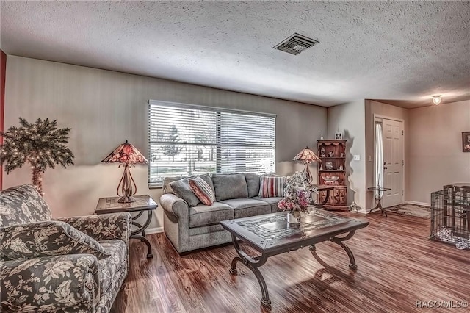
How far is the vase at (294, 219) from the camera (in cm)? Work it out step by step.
Edge pixels: (286, 218), (300, 218)
Real span ≈ 14.3 cm
Span in the image = 300 − 286 = 14 px
Focal length ≈ 220 px
Distance = focal length × real span ÷ span in the image = 220 × 14.3 ÷ 14 = 224.7 cm
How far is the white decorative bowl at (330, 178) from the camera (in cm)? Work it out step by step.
Edge pixels: (322, 177), (339, 177)
Real span ≈ 39.0 cm
Span in the image = 339 − 322 = 17 px
Distance = focal length × real span ÷ span in the image = 220 × 39.0 ÷ 17 = 504.7 cm
